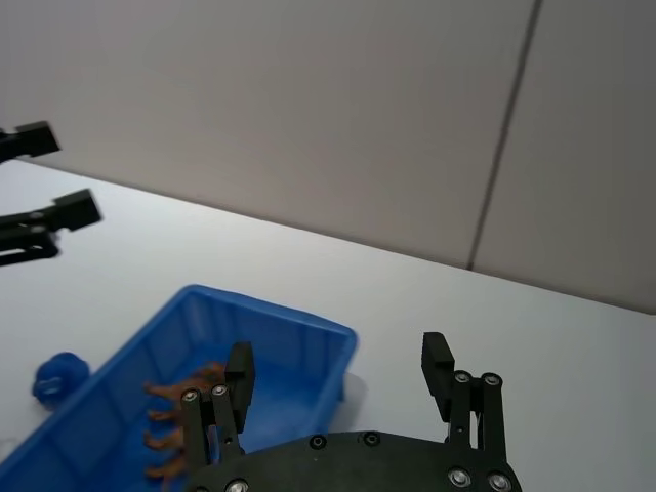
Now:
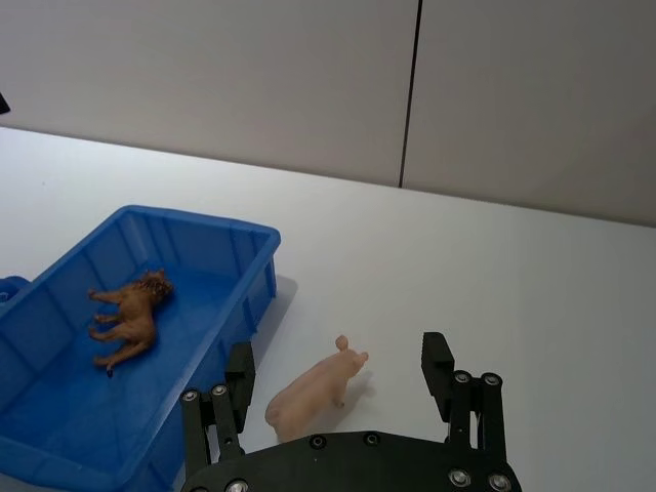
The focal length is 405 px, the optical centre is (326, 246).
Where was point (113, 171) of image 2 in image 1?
[169, 230]
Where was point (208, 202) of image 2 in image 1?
[267, 273]
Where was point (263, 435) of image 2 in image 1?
out of view
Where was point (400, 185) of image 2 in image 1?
[470, 266]
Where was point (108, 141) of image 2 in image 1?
[165, 196]
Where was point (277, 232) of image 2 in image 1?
[354, 333]
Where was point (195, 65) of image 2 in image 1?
[264, 130]
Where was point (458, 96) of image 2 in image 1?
[548, 184]
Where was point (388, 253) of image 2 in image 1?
[466, 353]
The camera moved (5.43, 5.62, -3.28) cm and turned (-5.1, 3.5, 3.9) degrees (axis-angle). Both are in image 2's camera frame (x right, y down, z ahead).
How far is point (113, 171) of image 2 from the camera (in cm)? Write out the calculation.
Match in image 1: (169, 230)
Lens distortion: small
Without the rotation = (169, 230) rotated by (5.1, -3.5, -3.9) degrees = (137, 205)
Shift in y = 205 − 171 = 34 px
Pixels from centre = 205 − 246 = -41 px
Depth = (focal length × move down − pixels from centre × move ahead) / shift = (405 × 5.62 − (-41) × (-3.28)) / 34 = (2276.1 − 134.48) / 34 = 2141.62 / 34 = 63.0 cm
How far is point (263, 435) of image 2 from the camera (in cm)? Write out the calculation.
Match in image 1: out of view, so can't triangulate
Estimated depth ≈ 30.9 cm
